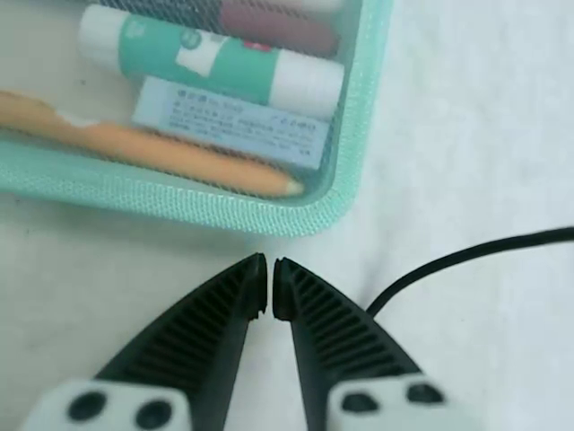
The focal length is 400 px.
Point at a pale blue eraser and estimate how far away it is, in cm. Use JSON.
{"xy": [233, 120], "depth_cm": 16.5}
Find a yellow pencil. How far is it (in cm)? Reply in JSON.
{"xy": [153, 153], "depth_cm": 15.9}
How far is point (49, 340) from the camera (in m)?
0.16
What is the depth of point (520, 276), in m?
0.20
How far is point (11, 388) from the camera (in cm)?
15.8
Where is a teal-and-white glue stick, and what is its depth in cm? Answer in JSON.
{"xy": [206, 57], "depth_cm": 16.1}
